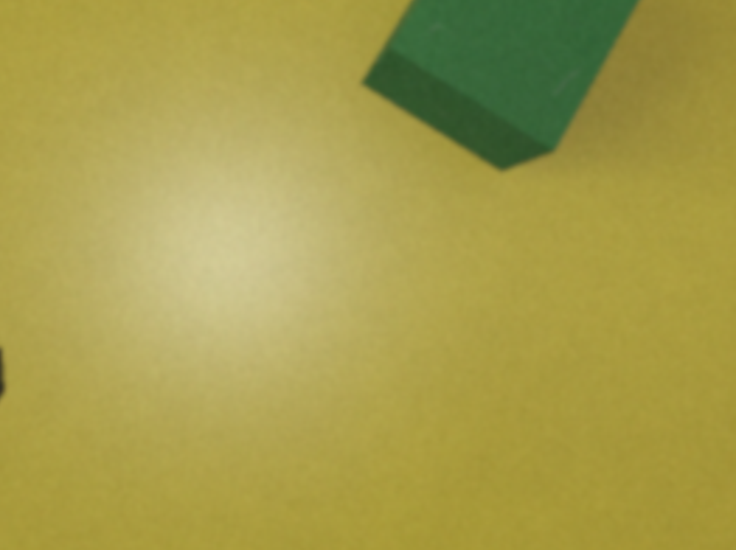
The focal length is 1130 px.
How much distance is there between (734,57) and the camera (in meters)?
0.187

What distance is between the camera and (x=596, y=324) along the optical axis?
0.598 feet

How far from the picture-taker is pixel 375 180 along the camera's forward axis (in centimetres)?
17.7

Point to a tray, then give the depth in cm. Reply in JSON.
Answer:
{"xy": [248, 307], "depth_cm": 17.3}

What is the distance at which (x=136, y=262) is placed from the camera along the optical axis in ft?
0.561

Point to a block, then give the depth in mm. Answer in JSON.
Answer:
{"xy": [504, 37], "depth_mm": 153}
